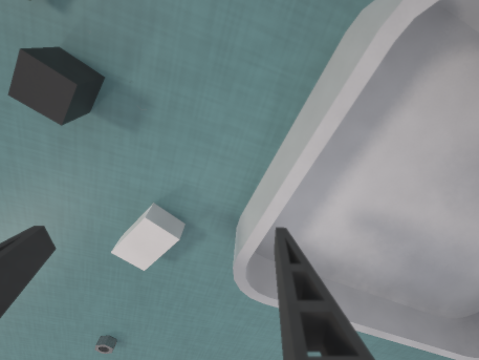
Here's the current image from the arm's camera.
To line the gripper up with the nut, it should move 10.4cm to the left and 18.3cm down.
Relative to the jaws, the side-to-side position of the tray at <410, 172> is 13.1cm to the right.
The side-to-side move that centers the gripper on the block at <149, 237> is 3.0cm to the left.
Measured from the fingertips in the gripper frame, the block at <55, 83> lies 4.7cm to the left, 5.4cm up and 3.5cm forward.
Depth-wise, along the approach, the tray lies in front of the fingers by 5.4cm.
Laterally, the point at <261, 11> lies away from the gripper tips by 4.0cm to the right.
